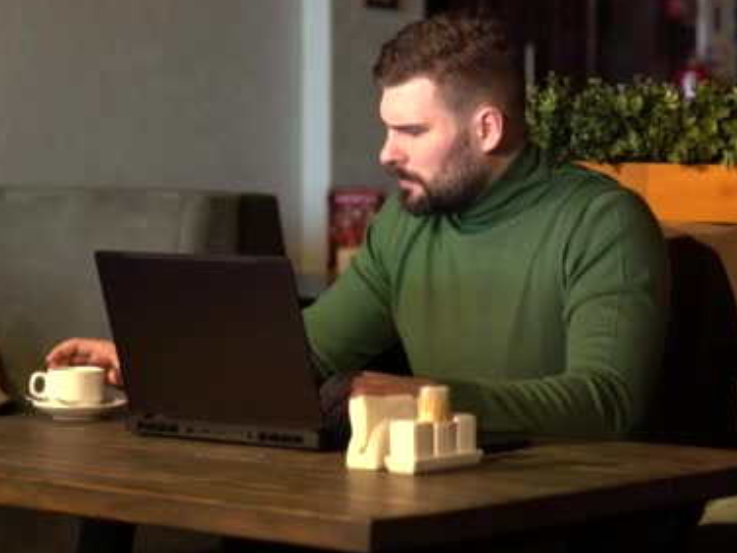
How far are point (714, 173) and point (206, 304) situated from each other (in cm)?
139

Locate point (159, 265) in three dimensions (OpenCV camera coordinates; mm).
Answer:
(-252, -13, 2558)

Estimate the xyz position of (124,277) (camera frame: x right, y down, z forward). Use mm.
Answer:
(-301, 1, 2608)

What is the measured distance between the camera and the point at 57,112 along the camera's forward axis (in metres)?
5.59

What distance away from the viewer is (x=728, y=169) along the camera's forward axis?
3.62m

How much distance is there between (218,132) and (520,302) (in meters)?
3.04

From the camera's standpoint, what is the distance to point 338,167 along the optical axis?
6207mm

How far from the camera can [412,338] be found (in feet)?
10.6

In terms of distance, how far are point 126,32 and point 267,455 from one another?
11.3 feet

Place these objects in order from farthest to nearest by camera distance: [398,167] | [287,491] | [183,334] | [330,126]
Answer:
[330,126], [398,167], [183,334], [287,491]

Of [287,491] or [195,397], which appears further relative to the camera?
[195,397]

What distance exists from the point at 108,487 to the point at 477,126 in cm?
115

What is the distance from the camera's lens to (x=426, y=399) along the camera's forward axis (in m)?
2.31

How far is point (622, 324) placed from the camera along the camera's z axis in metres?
2.86

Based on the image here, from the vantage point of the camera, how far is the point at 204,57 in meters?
5.95

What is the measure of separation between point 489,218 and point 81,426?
0.72 m

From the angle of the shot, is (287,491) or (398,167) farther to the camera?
(398,167)

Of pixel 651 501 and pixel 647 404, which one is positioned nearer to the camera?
pixel 651 501

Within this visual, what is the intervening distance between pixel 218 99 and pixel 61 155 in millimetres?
585

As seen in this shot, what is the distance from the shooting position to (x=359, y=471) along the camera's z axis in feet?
7.54

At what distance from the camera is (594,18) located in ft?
24.1

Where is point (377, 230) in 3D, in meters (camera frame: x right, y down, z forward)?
(0.01, -0.07, 3.32)

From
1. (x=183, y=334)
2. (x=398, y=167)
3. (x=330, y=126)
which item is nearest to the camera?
(x=183, y=334)
